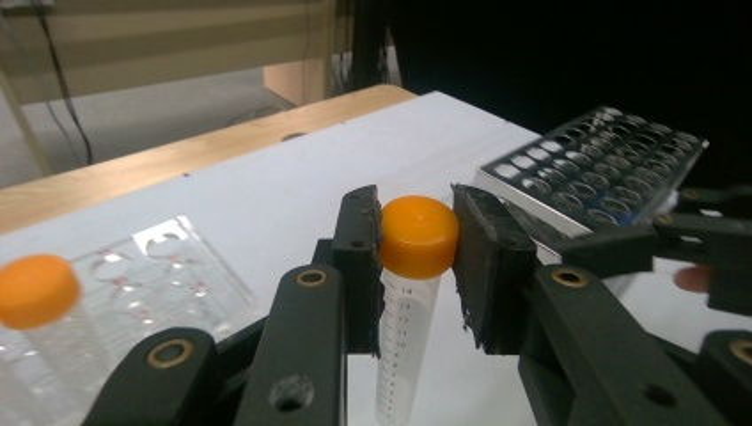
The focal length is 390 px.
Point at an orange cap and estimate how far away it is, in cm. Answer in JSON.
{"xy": [39, 288], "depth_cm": 11.3}
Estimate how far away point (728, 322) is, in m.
0.287
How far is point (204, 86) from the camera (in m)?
2.193
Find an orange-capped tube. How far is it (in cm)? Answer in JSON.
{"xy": [419, 222], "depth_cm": 9.9}
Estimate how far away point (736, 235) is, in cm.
15.4
